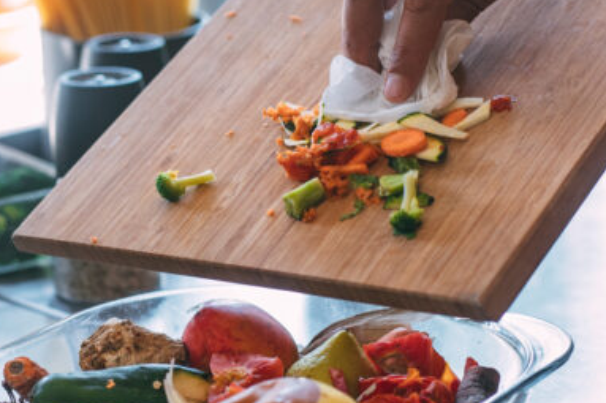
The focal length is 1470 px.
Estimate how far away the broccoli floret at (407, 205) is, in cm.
86.0
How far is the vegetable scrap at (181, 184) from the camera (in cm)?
96.3
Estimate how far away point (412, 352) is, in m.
0.904
